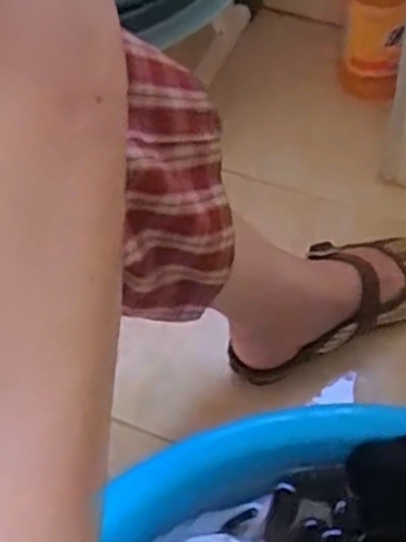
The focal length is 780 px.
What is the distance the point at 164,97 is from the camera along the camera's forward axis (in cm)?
50.6

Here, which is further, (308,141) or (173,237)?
(308,141)

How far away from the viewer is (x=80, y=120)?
8.98 inches

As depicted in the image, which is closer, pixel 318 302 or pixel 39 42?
pixel 39 42

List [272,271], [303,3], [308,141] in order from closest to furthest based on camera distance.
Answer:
[272,271], [308,141], [303,3]

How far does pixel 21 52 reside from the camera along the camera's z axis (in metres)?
0.220

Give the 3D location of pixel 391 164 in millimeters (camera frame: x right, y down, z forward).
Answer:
(202, -114, 821)

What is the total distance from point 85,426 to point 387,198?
63.7 centimetres

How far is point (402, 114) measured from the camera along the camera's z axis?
79.4 cm

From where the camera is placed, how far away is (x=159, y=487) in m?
0.529

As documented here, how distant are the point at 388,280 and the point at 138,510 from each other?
307 millimetres

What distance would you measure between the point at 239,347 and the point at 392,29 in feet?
1.263

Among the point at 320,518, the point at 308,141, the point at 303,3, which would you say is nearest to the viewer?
the point at 320,518

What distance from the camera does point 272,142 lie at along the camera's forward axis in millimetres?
863

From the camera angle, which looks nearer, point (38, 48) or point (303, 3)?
point (38, 48)

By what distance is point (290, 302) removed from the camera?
654mm

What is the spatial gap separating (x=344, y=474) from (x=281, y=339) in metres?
0.185

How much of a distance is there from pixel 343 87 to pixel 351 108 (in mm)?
28

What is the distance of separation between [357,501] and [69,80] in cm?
36.7

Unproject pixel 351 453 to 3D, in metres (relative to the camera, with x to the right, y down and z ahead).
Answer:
(0.096, 0.117, 0.511)

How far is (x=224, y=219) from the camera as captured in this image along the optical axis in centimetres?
56.5

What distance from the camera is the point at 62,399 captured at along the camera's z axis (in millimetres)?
231

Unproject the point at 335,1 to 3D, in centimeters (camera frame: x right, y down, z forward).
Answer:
(17.1, -34.8, 97.2)
